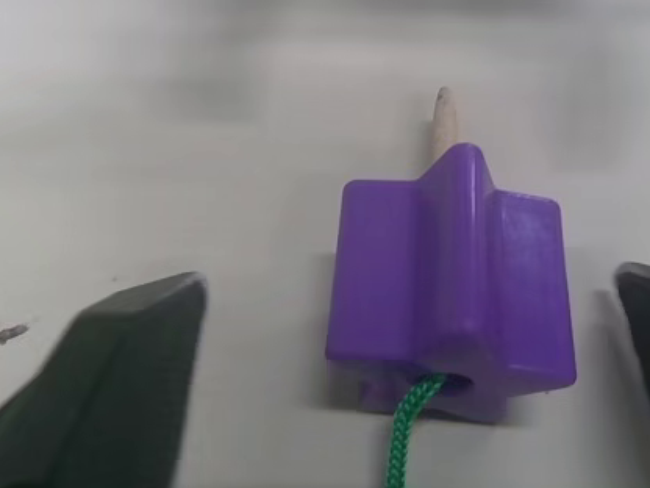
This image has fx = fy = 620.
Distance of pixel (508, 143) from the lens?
approx. 11.8 centimetres
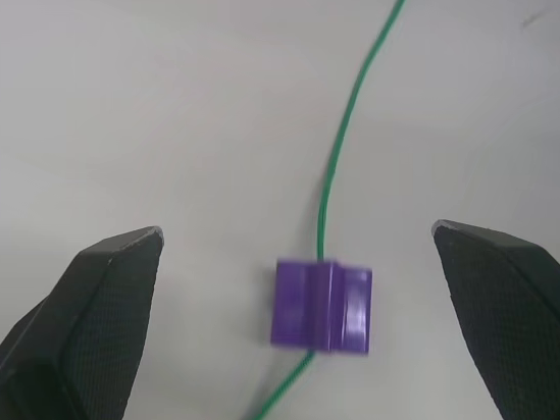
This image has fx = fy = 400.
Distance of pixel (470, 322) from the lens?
approx. 8.6 centimetres
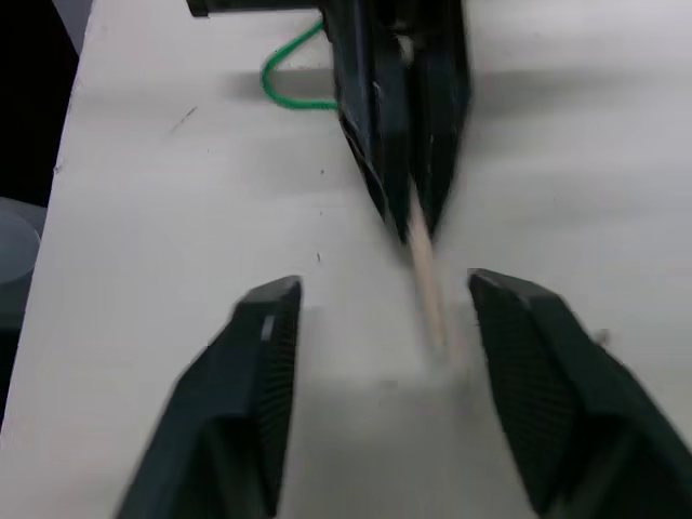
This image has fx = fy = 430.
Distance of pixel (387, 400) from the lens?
approx. 11.3 centimetres
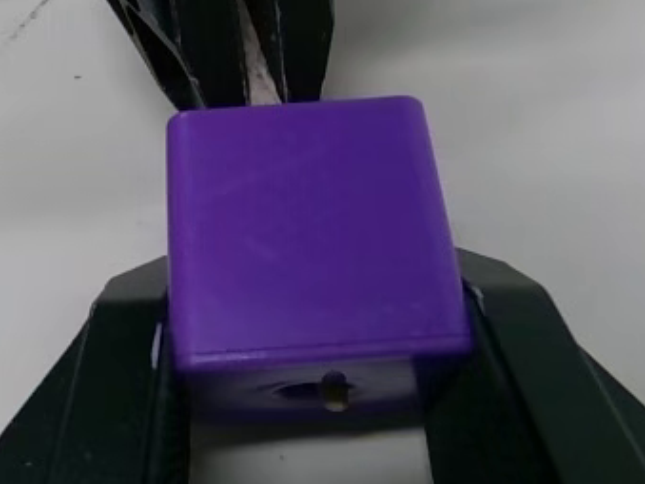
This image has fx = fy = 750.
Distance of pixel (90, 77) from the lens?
approx. 12.5 centimetres
